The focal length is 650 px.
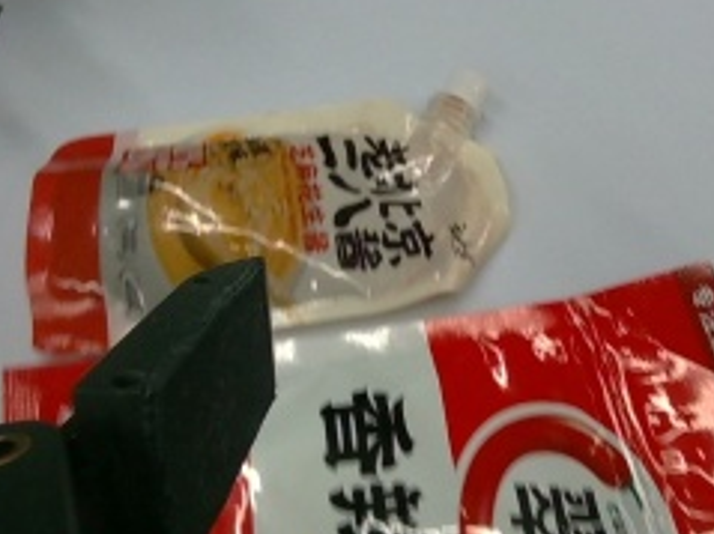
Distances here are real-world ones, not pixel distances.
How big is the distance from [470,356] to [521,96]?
12.6cm

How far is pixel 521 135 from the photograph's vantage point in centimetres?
26.2

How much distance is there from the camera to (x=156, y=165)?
0.234m

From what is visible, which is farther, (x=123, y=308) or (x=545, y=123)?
(x=545, y=123)

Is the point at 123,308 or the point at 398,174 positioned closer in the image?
the point at 123,308

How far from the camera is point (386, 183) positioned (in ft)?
0.792

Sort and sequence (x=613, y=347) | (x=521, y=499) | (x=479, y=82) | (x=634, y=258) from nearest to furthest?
(x=521, y=499) < (x=613, y=347) < (x=634, y=258) < (x=479, y=82)

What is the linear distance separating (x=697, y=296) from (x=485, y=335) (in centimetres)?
7.3

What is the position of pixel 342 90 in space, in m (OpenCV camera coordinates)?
(-0.005, -0.075, 0.277)

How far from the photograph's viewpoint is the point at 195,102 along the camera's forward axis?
27.5 centimetres

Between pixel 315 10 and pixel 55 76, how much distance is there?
0.371ft

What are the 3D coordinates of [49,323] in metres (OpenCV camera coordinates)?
(-0.093, 0.017, 0.214)

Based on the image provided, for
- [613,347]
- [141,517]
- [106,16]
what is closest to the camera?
[141,517]

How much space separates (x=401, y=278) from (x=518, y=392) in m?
0.055

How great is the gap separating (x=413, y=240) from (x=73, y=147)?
128mm

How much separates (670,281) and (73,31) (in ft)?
0.877

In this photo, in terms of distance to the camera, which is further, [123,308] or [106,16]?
[106,16]

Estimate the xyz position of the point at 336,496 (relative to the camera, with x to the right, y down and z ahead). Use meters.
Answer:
(-0.005, 0.064, 0.184)

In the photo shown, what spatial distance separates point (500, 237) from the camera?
235 millimetres

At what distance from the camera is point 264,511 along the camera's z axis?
0.179m

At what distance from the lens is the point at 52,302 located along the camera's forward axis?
0.216 meters

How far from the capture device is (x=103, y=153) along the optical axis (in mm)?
245

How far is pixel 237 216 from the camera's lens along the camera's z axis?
223 millimetres
